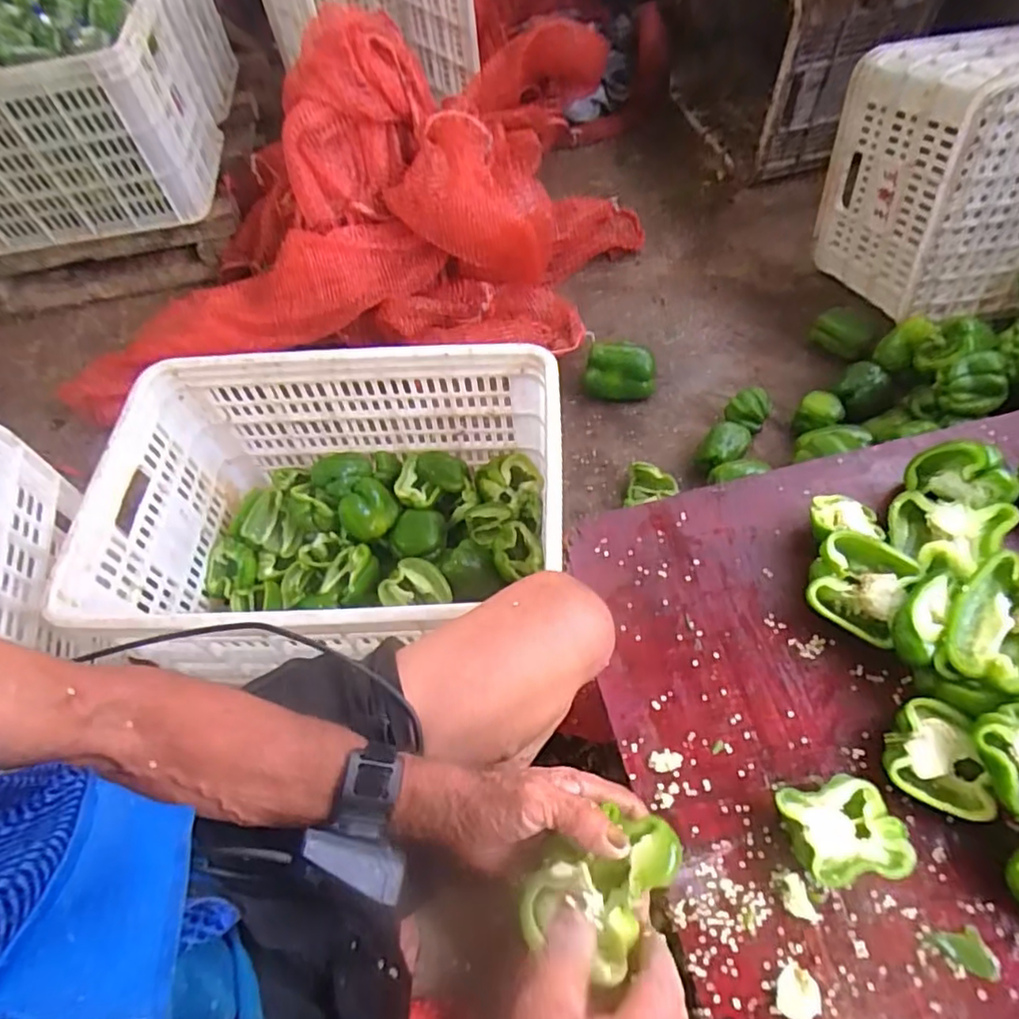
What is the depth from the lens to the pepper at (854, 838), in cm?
45.5
